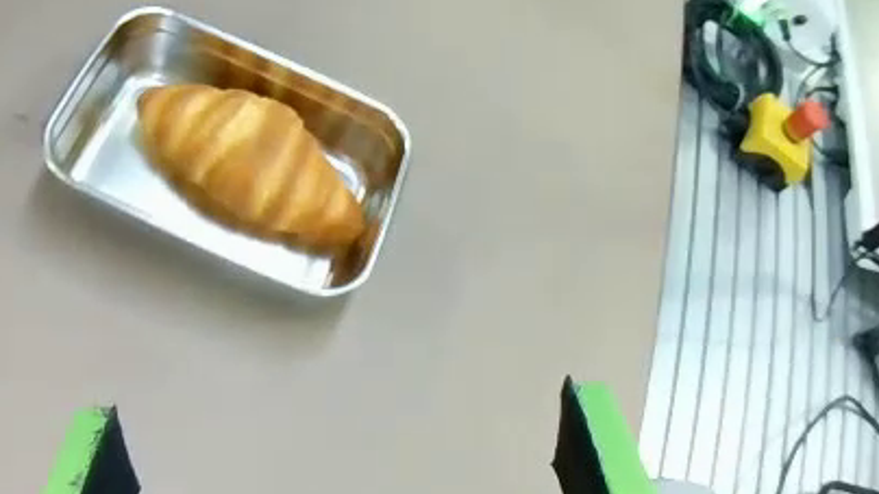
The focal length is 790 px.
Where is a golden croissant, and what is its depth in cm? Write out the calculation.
Location: (236, 151)
Edges: (140, 113), (362, 209)
Apparent span = √((362 - 140)² + (209 - 113)²) = 242 px
Actual span ≈ 14.0 cm
Distance from the camera = focal length · actual span / apparent span = 790 · 14.0 / 242 = 45.7 cm
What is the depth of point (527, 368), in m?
0.462
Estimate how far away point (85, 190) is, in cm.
41.1
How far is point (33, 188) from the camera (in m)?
0.430
